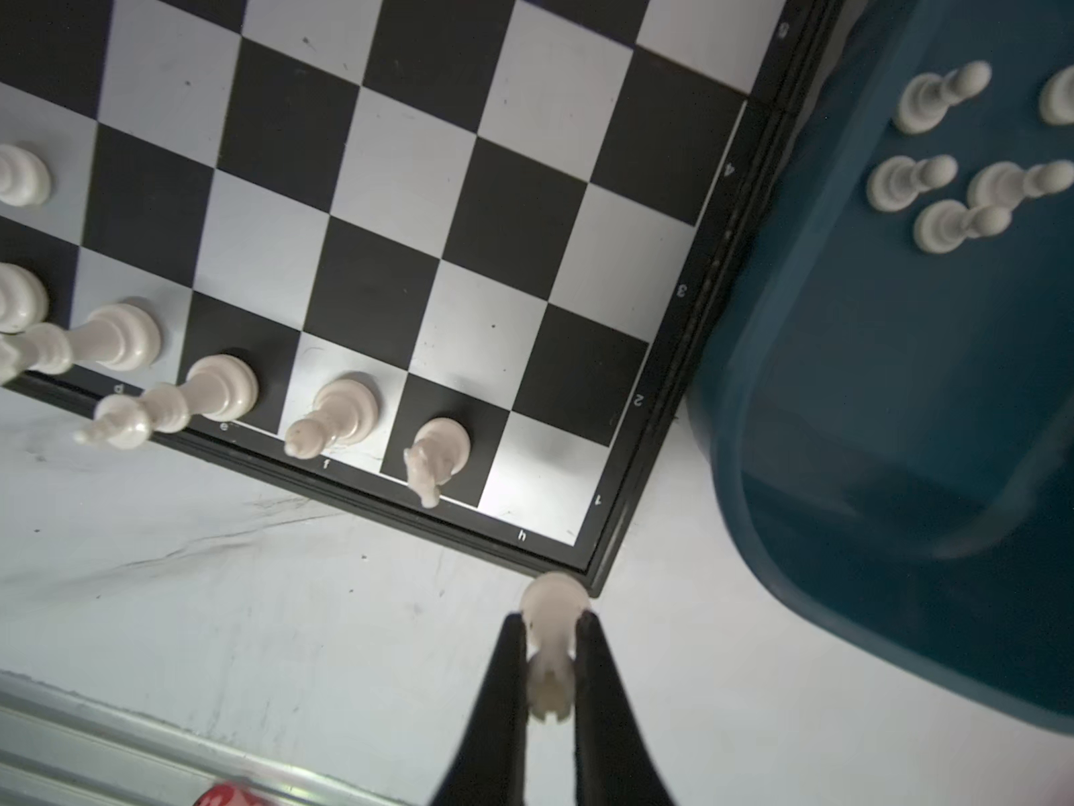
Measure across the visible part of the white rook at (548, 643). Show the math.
True span ≈ 3.1 cm
Edge pixels: (536, 717), (560, 572)
Span in pixels = √((560 - 536)² + (717 - 572)²) = 147 px
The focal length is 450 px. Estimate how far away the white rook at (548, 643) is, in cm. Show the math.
Depth = focal length × true span / span in pixels = 450 × 3.1 / 147 = 9.5 cm
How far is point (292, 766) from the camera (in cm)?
20.3
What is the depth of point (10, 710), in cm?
19.9
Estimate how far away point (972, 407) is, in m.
0.17
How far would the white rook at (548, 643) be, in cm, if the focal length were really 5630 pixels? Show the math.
Depth = focal length × true span / span in pixels = 5630 × 3.1 / 147 = 118.7 cm
